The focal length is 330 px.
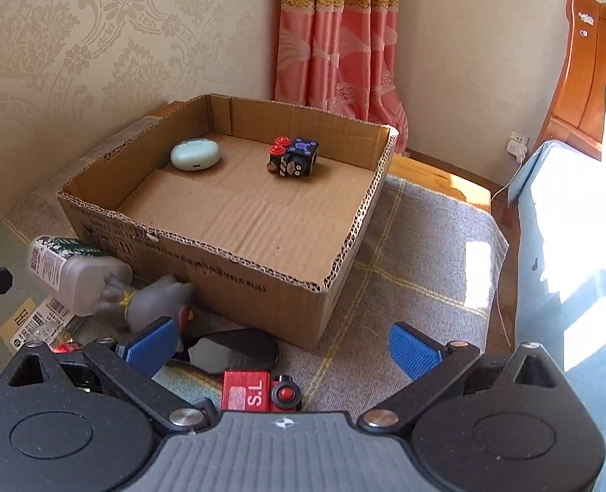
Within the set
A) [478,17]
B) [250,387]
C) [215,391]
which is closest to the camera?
[250,387]

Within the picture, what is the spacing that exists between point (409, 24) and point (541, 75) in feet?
1.90

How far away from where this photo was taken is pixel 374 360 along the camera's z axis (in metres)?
0.24

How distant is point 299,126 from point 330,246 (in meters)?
0.18

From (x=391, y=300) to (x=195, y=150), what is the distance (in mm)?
266

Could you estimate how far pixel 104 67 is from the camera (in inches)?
15.27

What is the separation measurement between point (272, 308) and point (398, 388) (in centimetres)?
11.3

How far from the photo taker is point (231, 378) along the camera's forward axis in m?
0.19

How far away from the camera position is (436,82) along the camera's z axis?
3.832ft

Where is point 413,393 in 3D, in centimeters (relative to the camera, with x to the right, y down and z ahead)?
(2.5, 3.3, 6.5)

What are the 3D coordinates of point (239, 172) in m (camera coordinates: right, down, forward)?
(-0.073, -0.084, 0.369)

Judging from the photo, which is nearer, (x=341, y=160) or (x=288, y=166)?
(x=288, y=166)

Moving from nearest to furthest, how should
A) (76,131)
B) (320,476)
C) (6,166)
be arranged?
(320,476) → (6,166) → (76,131)

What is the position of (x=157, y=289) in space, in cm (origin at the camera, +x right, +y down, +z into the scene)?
(-10.5, 3.2, 22.0)

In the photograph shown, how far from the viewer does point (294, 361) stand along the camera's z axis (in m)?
0.23

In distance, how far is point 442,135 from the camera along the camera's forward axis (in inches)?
51.47

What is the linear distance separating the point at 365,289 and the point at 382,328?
4.1cm

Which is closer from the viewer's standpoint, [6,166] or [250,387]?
[250,387]

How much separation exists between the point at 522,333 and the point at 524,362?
0.81 m

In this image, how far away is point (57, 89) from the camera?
32.9 centimetres

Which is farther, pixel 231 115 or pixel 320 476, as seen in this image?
pixel 231 115

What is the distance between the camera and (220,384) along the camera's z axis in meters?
0.22

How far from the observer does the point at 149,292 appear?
0.715ft
